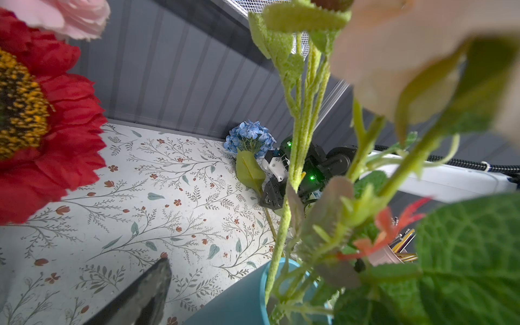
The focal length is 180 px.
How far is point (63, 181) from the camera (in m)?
0.089
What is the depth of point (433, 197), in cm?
29.1
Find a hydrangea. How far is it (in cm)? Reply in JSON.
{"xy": [250, 137], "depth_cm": 60.3}
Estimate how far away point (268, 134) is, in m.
0.618
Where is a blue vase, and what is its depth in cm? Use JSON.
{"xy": [237, 307], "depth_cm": 14.4}
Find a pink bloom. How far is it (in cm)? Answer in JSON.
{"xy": [76, 18], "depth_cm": 9.6}
